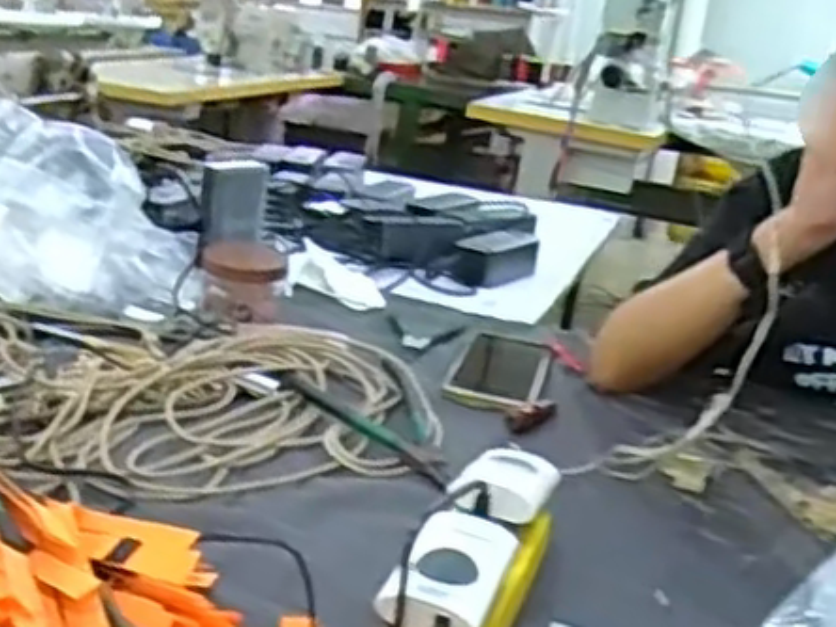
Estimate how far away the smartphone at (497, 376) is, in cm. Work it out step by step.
Edge pixels: (450, 366), (544, 386)
Actual size across the line of sight ≈ 8.8 cm
Size in the image = √((544 - 450)² + (386 - 366)²) = 96 px
Focal length ≈ 1130 px
Distance = focal length · actual size / size in the image = 1130 · 8.8 / 96 = 103.6 cm
